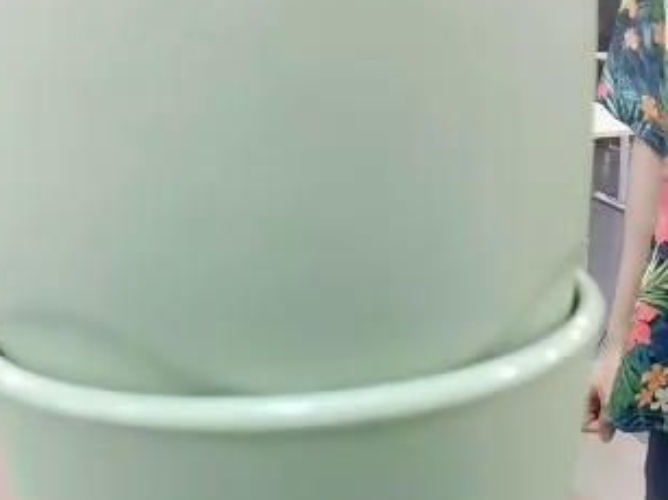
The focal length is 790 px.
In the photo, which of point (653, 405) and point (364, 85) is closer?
point (364, 85)

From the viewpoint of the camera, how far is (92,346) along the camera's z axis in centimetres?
6.9

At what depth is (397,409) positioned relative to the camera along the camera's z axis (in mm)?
67

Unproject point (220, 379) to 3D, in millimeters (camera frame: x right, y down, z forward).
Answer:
(-10, 11, 67)

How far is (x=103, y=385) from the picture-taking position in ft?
0.23

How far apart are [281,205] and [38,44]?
0.081 feet

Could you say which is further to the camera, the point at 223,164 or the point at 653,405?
the point at 653,405

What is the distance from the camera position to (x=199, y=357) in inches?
2.64

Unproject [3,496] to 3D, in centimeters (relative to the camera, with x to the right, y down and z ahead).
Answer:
(-30.4, 22.2, 65.1)

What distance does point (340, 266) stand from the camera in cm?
6.5

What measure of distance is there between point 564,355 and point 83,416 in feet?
0.15

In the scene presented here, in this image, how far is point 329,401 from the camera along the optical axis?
67mm

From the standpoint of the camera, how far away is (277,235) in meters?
0.06

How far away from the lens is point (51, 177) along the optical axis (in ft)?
0.21

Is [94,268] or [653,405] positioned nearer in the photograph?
[94,268]

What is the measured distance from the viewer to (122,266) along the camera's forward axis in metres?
0.07

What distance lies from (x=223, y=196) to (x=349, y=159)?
11 millimetres

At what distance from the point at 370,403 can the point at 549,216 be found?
0.03 meters

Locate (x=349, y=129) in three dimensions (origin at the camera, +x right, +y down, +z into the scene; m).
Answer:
(0.001, -0.010, 0.062)

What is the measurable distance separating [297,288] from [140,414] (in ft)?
0.06
